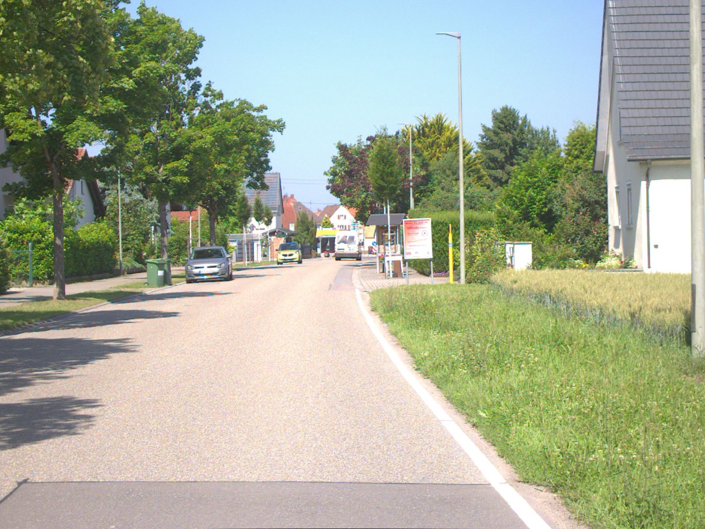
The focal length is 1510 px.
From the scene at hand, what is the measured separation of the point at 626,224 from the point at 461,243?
7.16 metres

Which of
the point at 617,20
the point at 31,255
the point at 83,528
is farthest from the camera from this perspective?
the point at 31,255

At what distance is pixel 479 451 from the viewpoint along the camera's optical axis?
11025 mm

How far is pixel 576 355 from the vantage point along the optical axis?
1666 centimetres

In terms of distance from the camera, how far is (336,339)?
22857mm

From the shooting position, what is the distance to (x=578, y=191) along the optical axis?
60055mm

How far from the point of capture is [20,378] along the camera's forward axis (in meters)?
16.9

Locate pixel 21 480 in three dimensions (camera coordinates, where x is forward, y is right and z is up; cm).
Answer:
(962, -211, -137)

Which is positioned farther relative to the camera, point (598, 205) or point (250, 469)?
point (598, 205)

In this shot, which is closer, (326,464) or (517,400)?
(326,464)

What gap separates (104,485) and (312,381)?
273 inches

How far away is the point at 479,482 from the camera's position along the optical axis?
969 cm

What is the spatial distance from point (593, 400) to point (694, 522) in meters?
4.88

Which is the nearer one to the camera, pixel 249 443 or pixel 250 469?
pixel 250 469

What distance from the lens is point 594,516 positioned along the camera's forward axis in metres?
8.10

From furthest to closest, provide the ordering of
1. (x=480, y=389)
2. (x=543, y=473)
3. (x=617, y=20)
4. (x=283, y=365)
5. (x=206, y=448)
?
1. (x=617, y=20)
2. (x=283, y=365)
3. (x=480, y=389)
4. (x=206, y=448)
5. (x=543, y=473)

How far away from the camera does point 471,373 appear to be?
1532 centimetres

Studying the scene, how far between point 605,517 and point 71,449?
4.41 metres

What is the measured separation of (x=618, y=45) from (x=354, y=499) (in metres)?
45.5

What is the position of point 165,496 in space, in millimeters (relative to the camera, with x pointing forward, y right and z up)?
(9074, -1126, -1387)

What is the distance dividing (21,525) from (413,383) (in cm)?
862

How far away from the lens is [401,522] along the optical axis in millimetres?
8295

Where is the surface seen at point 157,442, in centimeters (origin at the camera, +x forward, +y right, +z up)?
(1127, -145, -132)
